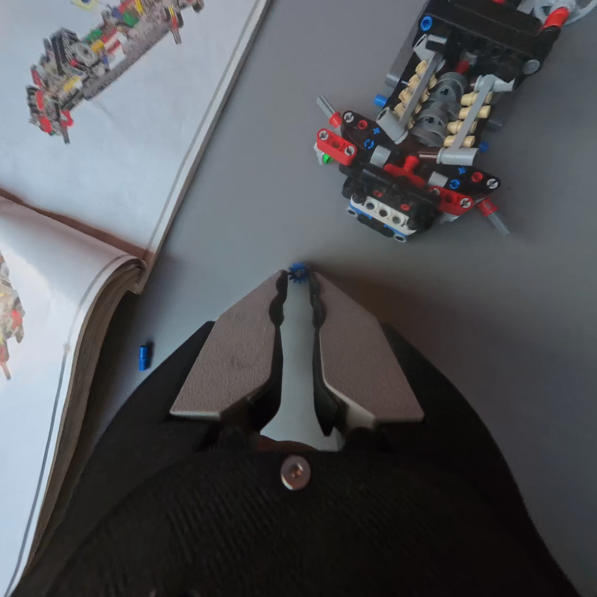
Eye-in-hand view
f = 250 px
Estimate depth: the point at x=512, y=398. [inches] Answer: approximately 5.7 in
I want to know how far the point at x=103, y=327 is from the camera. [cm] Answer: approximately 14.5 cm
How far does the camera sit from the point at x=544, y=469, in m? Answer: approximately 0.143 m
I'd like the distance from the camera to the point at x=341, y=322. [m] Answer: approximately 0.095 m
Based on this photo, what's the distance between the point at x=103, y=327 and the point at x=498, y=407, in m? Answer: approximately 0.235 m
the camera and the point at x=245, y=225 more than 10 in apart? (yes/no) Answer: no
